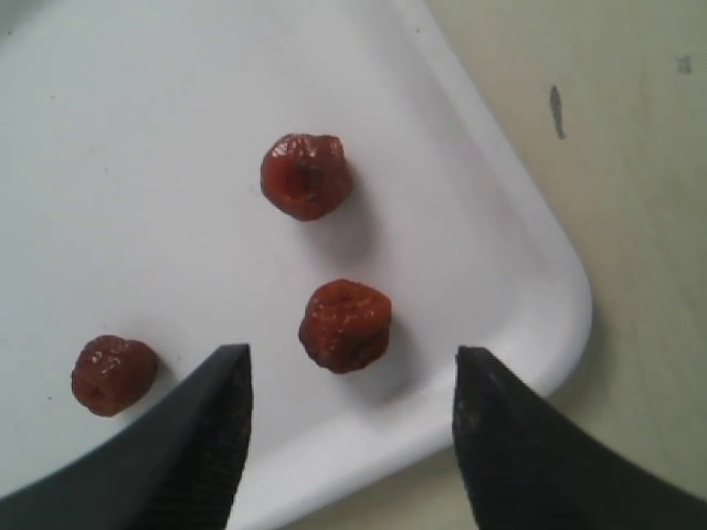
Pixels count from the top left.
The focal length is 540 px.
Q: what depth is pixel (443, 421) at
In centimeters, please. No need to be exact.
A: Somewhere near 16 centimeters.
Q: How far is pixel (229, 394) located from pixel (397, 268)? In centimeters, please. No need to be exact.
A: Around 8 centimeters, point to point.
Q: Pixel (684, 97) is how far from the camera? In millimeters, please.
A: Maybe 142 millimeters.
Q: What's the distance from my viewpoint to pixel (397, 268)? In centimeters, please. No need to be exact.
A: That's 16 centimeters.
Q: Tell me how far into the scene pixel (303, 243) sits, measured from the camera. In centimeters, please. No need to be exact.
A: Pixel (303, 243) sits about 17 centimeters away.
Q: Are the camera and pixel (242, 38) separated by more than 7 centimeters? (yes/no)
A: Yes
